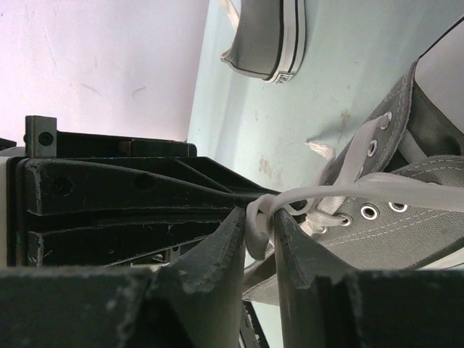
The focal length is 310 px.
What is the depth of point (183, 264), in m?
0.081
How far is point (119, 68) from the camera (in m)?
0.655
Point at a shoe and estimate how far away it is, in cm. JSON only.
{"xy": [264, 54], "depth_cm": 29.1}
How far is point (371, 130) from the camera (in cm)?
15.7
